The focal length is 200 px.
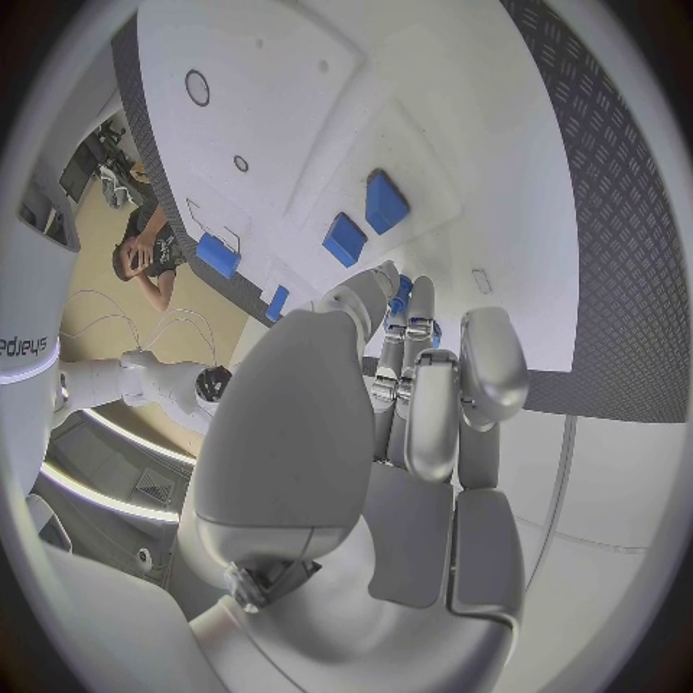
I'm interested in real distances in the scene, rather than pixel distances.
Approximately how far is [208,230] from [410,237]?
0.23 meters

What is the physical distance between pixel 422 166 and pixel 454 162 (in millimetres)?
15

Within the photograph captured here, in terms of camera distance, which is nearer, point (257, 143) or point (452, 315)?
point (257, 143)

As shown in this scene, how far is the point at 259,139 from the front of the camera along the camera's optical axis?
0.08m

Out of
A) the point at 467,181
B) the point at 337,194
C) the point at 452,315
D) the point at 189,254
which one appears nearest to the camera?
the point at 467,181

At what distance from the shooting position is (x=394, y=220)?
82mm

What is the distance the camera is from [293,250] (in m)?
0.17

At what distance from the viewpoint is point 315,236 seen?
138mm

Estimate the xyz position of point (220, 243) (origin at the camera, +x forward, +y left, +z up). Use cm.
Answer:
(21.9, 17.5, 11.4)

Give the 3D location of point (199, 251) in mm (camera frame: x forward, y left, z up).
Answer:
(211, 203, 105)

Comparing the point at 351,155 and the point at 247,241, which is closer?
the point at 351,155

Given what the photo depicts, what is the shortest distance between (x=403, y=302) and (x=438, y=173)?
6.4 cm

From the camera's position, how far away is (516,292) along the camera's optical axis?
9.9cm

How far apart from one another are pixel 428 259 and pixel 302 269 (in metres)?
0.13

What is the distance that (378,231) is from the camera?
8.6 centimetres

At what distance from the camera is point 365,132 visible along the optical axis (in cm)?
6.4

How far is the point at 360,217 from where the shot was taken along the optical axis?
0.343 ft

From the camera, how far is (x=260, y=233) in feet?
0.57

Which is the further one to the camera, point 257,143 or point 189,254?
point 189,254

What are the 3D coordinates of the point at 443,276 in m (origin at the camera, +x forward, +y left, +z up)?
(0.122, -0.064, 0.039)

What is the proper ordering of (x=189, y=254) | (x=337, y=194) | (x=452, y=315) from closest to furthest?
(x=337, y=194) → (x=452, y=315) → (x=189, y=254)

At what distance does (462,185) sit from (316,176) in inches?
3.12
